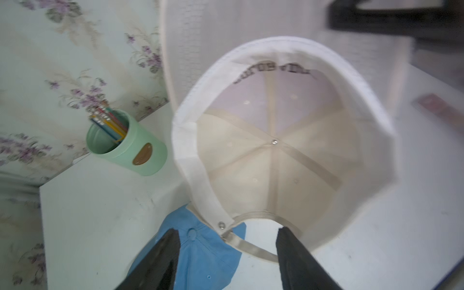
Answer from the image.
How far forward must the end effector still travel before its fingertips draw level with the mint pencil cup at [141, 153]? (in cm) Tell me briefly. It's 26.8 centimetres.
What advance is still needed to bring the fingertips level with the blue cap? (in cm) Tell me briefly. Roughly 9.7 centimetres.
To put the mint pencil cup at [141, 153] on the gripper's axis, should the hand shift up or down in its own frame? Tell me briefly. Shift down.
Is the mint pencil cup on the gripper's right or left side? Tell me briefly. Should be left.
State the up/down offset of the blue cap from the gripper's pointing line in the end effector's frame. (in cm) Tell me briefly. Moving 19.4 centimetres down aligns it.
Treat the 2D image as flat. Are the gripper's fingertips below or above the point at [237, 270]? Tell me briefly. The gripper's fingertips appear above the point at [237, 270] in the 2D image.
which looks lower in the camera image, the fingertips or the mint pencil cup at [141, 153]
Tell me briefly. The fingertips are lower in the camera image.
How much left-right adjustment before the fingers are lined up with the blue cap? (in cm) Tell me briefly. Looks like 3.4 centimetres left.
